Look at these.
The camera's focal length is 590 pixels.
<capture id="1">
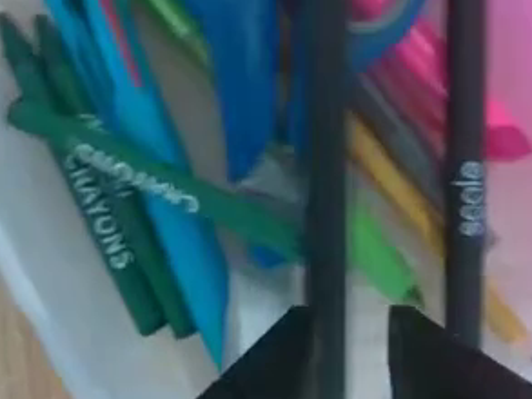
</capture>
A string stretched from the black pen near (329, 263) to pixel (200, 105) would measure 5.1 centimetres.
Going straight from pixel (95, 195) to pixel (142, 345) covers 4.5 centimetres.
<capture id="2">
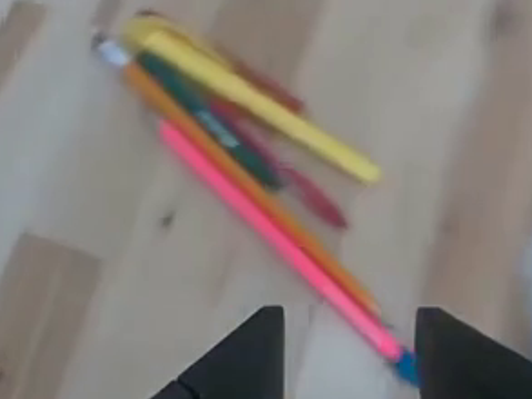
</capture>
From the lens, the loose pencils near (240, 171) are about 27.3 centimetres away.
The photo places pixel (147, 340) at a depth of 25.3 centimetres.
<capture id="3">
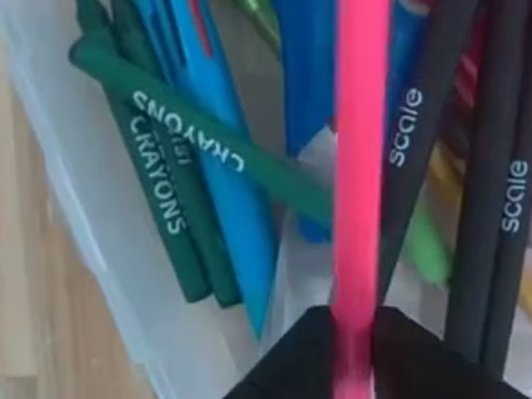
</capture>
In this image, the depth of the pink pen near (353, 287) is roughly 9.2 centimetres.
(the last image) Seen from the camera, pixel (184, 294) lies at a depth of 15.9 centimetres.
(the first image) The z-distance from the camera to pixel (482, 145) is 13.8 centimetres.
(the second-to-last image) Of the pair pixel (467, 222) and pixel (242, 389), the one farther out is pixel (467, 222).
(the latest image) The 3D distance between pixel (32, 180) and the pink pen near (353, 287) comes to 10.8 centimetres.
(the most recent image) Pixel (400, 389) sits 8.2 centimetres from the camera.
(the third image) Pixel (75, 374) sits 17.1 centimetres from the camera.
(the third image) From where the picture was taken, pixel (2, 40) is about 16.2 centimetres away.
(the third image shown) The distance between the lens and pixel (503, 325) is 15.1 centimetres.
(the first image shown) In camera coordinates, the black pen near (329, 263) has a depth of 13.3 centimetres.
